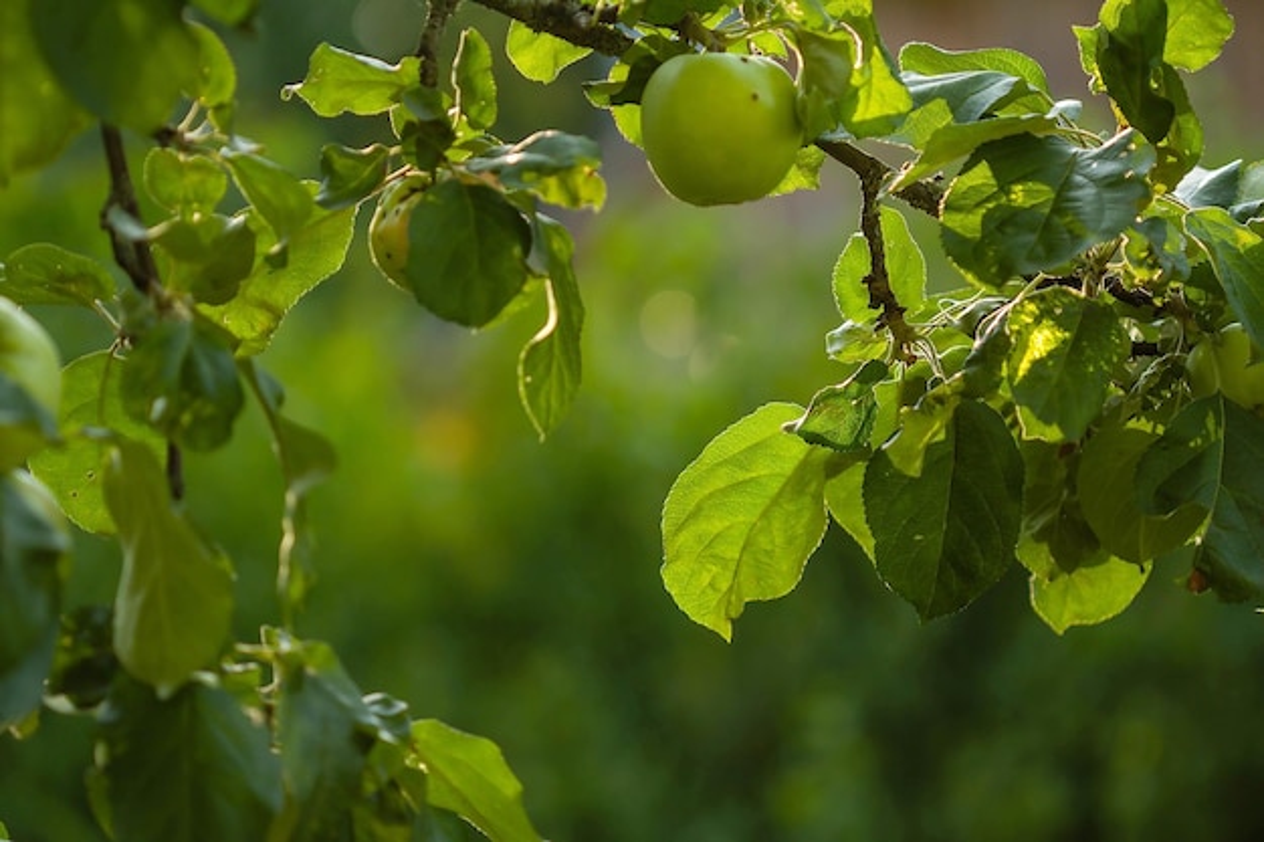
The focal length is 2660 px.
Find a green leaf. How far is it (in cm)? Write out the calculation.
Position in the image: (297, 485)
Endpoints: (253, 362), (291, 618)
Apparent size = sqrt((291 - 253)**2 + (618 - 362)**2) = 259 px
True size ~ 8.6 cm
Depth = focal length * true size / apparent size = 2660 * 8.6 / 259 = 88.3 cm
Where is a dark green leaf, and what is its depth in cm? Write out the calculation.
Position in the image: (162, 578)
Endpoints: (132, 443), (186, 679)
Apparent size = sqrt((186 - 132)**2 + (679 - 443)**2) = 242 px
True size ~ 7.8 cm
Depth = focal length * true size / apparent size = 2660 * 7.8 / 242 = 85.7 cm
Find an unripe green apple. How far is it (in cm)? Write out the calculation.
Position in the image: (719, 126)
Endpoints: (641, 116), (802, 138)
Apparent size = sqrt((802 - 641)**2 + (138 - 116)**2) = 162 px
True size ~ 6.5 cm
Depth = focal length * true size / apparent size = 2660 * 6.5 / 162 = 106.7 cm
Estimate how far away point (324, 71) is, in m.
1.072
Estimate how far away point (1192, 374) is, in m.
1.110
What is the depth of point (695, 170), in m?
1.084
